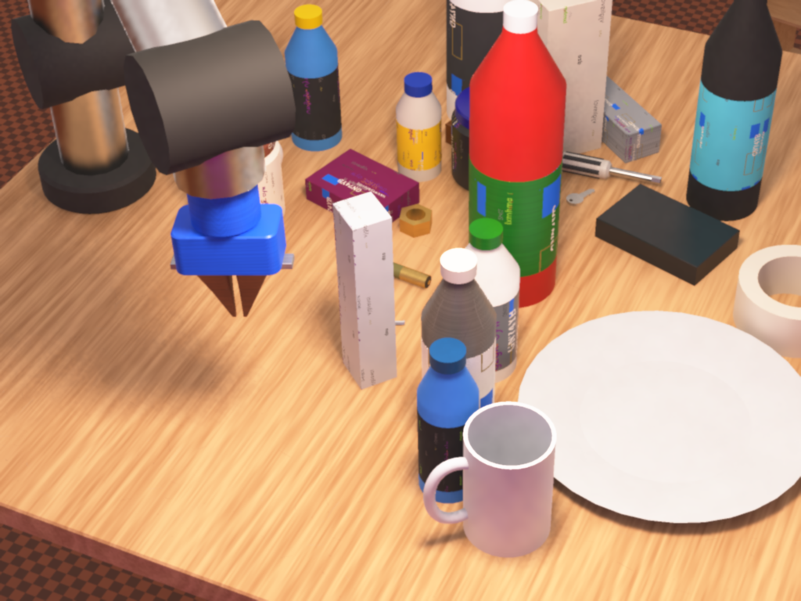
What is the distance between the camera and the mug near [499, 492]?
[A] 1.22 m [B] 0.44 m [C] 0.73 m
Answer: [A] 1.22 m
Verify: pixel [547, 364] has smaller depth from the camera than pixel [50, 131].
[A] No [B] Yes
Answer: [B] Yes
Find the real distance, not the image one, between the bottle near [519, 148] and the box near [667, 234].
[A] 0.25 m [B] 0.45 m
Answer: [A] 0.25 m
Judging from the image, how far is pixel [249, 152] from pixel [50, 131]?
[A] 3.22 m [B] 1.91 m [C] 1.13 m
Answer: [B] 1.91 m
